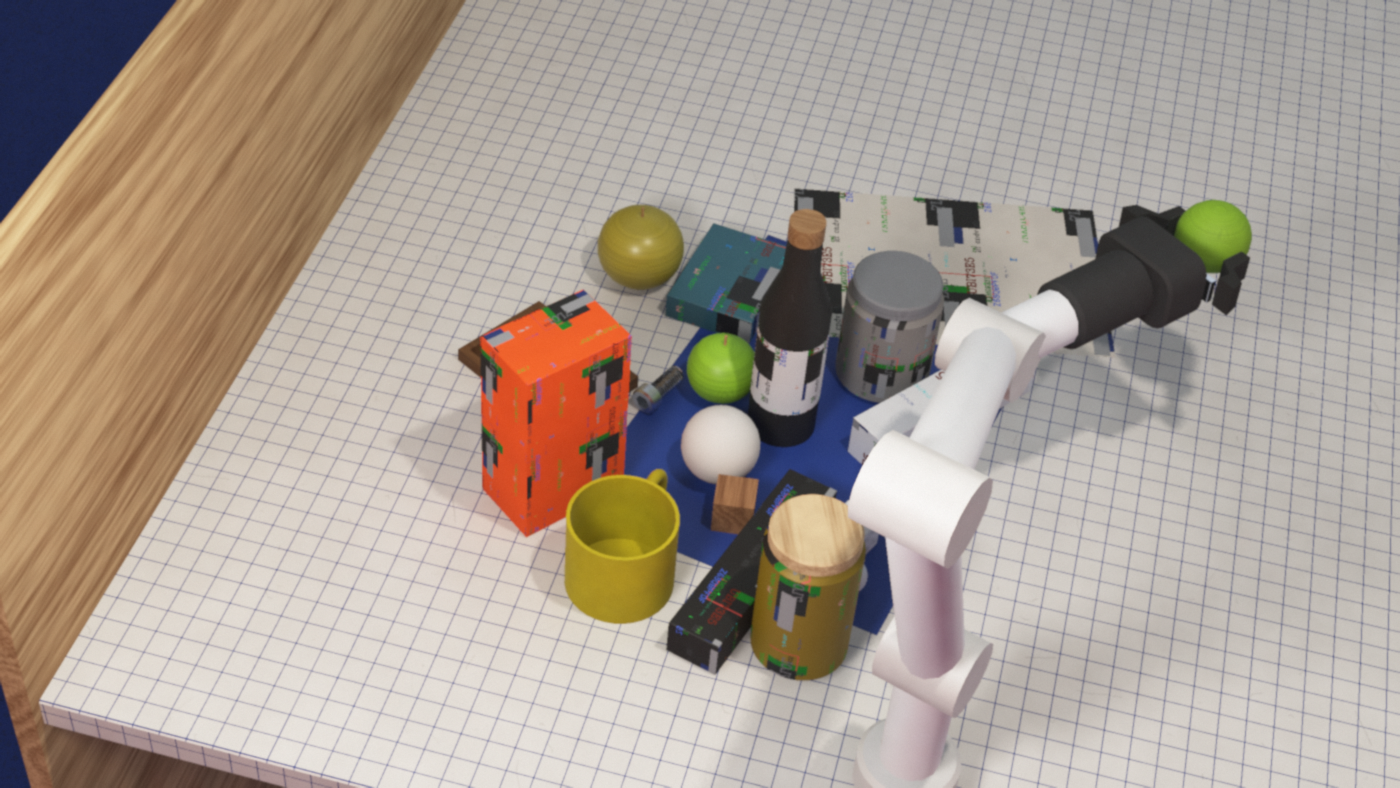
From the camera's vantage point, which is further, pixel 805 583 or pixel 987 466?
pixel 987 466

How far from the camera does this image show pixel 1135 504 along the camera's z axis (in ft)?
5.81

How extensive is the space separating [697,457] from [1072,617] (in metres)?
0.33

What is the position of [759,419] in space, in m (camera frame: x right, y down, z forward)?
(0.051, 0.022, 1.778)

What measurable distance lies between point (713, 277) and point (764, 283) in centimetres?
4.7

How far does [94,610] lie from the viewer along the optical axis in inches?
63.65

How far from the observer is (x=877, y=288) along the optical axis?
1770 mm

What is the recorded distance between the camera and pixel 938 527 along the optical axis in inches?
46.38

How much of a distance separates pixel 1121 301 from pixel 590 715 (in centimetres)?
52.1

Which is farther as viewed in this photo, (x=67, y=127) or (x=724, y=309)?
(x=67, y=127)

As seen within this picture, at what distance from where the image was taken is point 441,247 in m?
1.95

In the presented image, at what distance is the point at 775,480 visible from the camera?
1.76 m

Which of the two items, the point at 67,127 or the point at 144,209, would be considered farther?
the point at 67,127

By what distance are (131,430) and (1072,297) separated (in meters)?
0.74

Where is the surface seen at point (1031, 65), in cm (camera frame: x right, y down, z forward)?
(35.5, -35.2, 221.4)

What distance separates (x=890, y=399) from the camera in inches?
70.00

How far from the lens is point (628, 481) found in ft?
5.41
